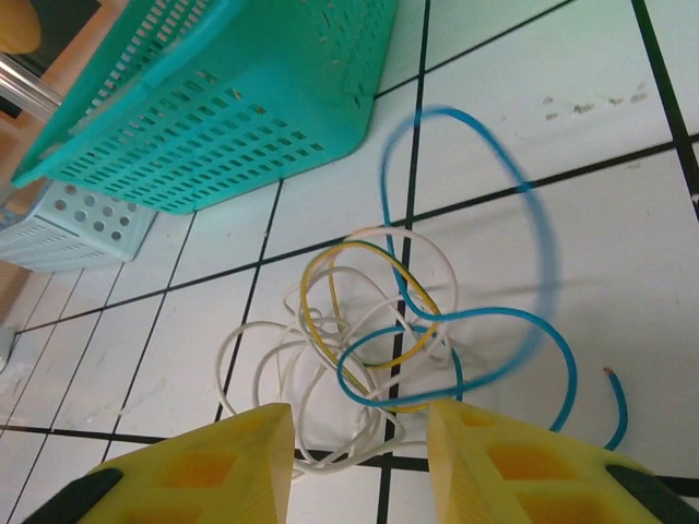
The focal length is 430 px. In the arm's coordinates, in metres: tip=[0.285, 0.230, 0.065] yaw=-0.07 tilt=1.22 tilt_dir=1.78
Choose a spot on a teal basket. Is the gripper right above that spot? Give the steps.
Teal basket: pixel (251, 97)
Spot straight below the gripper: (470, 472)
Error right in the picture ~ -0.042 m
Error up in the picture ~ 0.148 m
Picture right, in the arm's axes = (cos(yaw), sin(yaw)) = (cos(-0.07), sin(-0.07)) = (0.998, -0.070)
Picture up, in the arm's axes = (-sin(yaw), cos(yaw)) = (0.070, 0.998)
Move = error right * picture right + error up * picture up = -0.042 * (0.998, -0.070) + 0.148 * (0.070, 0.998) = (-0.032, 0.151) m
New position = tip + move = (0.285, 0.230) + (-0.032, 0.151) = (0.253, 0.381) m
Length of the move = sqrt((-0.032)**2 + 0.151**2) = 0.154 m
Lined up (within 0.02 m)? 0.154 >= 0.02, so no
